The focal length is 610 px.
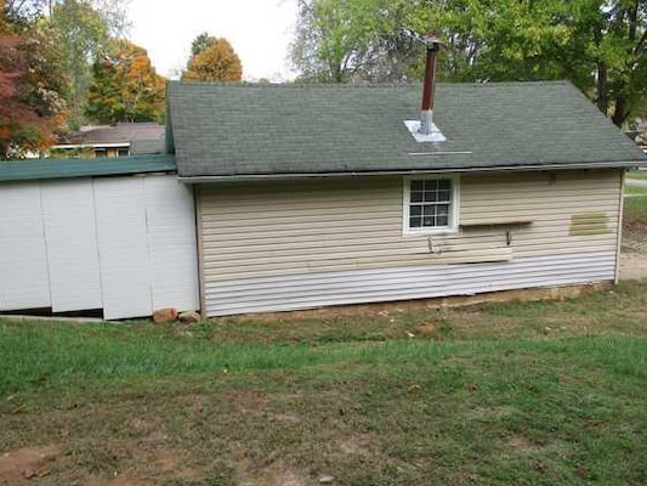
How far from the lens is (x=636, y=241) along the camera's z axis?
16.5 meters

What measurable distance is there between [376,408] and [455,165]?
5955 millimetres

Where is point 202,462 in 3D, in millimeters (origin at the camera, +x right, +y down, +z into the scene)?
(-737, 1330, 3700)

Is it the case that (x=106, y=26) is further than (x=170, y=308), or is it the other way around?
(x=106, y=26)

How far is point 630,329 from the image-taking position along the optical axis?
910 cm

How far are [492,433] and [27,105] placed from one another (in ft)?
94.3

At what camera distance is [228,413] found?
4.46 meters

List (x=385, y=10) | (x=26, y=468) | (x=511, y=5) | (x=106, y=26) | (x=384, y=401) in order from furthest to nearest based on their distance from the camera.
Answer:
(x=106, y=26)
(x=385, y=10)
(x=511, y=5)
(x=384, y=401)
(x=26, y=468)

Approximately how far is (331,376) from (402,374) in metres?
0.63

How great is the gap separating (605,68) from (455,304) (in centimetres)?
1097

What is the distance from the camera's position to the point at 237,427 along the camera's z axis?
4.22 metres

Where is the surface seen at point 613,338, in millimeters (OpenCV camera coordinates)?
(3712, 1220, 7920)

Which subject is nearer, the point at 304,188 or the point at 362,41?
the point at 304,188

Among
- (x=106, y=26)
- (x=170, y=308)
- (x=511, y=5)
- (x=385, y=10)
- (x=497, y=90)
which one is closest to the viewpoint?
(x=170, y=308)

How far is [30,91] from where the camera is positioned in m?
28.5

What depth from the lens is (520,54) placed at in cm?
1644

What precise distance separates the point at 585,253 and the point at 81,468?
9860 mm

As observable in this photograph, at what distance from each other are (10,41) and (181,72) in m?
45.9

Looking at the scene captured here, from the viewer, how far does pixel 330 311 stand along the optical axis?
387 inches

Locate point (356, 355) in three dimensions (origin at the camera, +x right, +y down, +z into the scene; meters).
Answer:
(0.36, 1.22, 6.67)

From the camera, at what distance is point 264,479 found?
353 cm

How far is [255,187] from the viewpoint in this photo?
9142mm

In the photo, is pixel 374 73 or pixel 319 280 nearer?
pixel 319 280
